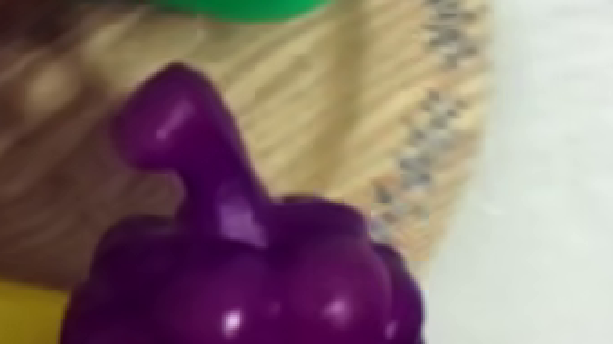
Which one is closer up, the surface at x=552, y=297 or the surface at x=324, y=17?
surface at x=324, y=17
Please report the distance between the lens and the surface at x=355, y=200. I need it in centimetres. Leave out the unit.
27.0
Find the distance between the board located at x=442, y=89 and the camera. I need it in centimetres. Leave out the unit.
26.8
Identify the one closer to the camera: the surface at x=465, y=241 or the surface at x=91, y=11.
surface at x=91, y=11
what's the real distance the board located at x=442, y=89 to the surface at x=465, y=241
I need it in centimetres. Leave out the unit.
6.8
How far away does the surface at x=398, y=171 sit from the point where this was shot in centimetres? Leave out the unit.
27.1
